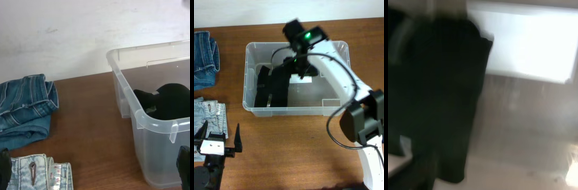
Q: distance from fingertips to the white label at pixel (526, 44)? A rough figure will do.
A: 13 cm
